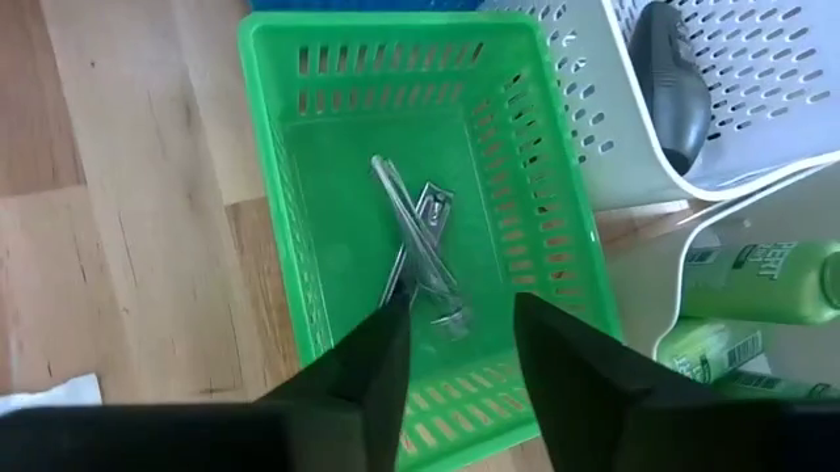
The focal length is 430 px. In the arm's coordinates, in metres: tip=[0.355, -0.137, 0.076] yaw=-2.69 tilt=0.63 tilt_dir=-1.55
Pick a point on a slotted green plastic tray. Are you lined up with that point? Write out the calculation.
Slotted green plastic tray: at (421, 89)
Spot straight below the gripper: (396, 314)
Offset right in the image: about 0.003 m
Offset up in the image: about 0.096 m
Image right, in the arm's axes = (cos(yaw), sin(yaw)) = (cos(-2.69), sin(-2.69)) = (-0.900, -0.436)
Image up, in the arm's axes = (-sin(yaw), cos(yaw)) = (0.436, -0.900)
Move = offset right * image right + offset up * image up = 0.003 * (-0.900, -0.436) + 0.096 * (0.436, -0.900) = (0.039, -0.088) m
Goal = tip + move = (0.355, -0.137) + (0.039, -0.088) = (0.394, -0.225) m
Length of the move = sqrt(0.039^2 + (-0.088)^2) = 0.096 m
Lined up (within 0.02 m)? 0.096 >= 0.02, so no
